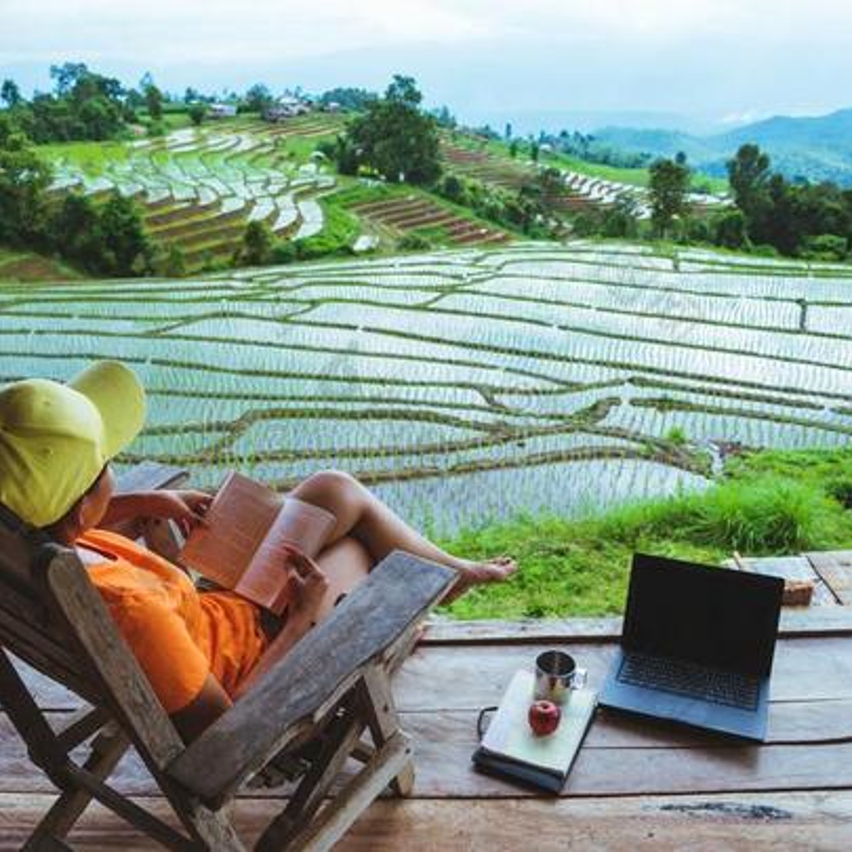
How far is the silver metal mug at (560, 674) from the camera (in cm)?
193.7
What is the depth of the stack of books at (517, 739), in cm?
183.5
